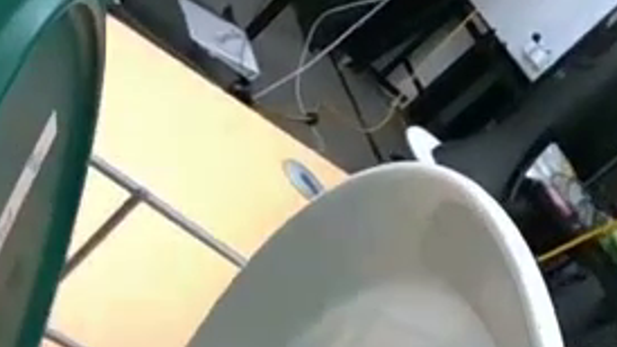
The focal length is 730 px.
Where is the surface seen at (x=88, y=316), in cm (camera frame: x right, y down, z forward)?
(-11.8, 8.0, 42.9)

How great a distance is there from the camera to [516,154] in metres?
1.646

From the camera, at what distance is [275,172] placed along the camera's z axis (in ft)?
2.520

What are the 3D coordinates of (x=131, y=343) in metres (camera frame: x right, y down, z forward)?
(-0.098, 0.098, 0.438)

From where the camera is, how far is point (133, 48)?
74.0 centimetres

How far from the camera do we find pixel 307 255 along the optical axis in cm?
17.8

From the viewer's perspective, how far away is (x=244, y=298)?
7.44 inches

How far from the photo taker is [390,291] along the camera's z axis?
160 millimetres

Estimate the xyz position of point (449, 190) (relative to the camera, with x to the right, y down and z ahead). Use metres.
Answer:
(0.027, 0.003, 0.141)

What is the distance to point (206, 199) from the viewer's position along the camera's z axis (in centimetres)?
63.0

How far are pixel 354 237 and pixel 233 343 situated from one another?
4.6 cm

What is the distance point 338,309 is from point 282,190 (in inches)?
22.76

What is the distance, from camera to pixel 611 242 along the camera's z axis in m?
1.900

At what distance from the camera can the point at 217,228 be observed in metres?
0.608
